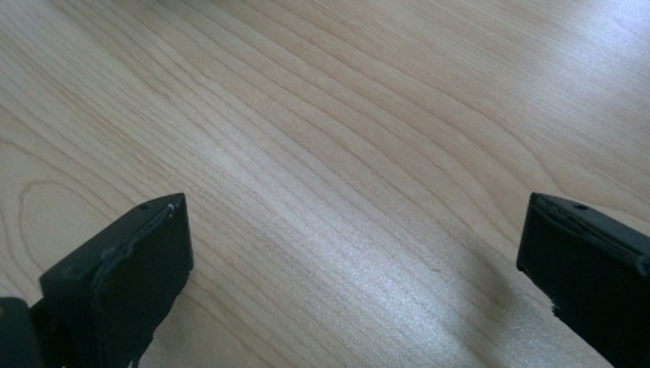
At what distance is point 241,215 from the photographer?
11.4cm

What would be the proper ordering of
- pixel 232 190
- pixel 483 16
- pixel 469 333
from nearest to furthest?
1. pixel 469 333
2. pixel 232 190
3. pixel 483 16

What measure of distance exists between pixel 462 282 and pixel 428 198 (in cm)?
3.0

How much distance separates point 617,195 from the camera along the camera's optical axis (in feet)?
0.386

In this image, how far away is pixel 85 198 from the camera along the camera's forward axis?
0.117 metres

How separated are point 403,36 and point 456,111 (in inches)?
1.91

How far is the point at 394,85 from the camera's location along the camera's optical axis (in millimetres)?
142

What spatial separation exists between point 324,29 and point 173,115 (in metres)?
0.080

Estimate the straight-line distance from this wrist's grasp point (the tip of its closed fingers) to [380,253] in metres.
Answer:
0.019

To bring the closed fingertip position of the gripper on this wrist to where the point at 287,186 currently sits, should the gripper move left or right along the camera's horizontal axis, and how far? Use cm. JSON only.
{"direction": "left", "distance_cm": 2.2}

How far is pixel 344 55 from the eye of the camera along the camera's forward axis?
151 mm

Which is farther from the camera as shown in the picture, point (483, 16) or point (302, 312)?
point (483, 16)

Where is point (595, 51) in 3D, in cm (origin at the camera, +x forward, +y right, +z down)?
(15.3, 12.5, -6.1)

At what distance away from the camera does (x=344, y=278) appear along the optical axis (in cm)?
10.4

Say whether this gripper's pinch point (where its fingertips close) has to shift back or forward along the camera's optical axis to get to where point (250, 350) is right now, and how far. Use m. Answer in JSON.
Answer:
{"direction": "back", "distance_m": 0.018}

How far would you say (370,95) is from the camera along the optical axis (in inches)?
5.49

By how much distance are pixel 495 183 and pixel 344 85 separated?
72mm

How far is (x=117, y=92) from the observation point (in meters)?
0.140

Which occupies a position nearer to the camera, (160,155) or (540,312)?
(540,312)

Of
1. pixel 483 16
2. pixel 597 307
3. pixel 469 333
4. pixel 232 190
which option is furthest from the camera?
pixel 483 16

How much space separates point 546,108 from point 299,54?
0.108 m

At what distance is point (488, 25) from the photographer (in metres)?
0.161

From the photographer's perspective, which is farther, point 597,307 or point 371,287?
point 371,287

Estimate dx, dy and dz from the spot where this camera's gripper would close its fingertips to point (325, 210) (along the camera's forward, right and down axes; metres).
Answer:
(0.002, -0.008, 0.003)

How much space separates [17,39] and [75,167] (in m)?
0.088

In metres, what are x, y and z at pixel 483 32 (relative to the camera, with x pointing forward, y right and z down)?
(0.159, 0.076, -0.072)

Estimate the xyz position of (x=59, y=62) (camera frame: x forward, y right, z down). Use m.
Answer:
(0.149, -0.120, -0.055)
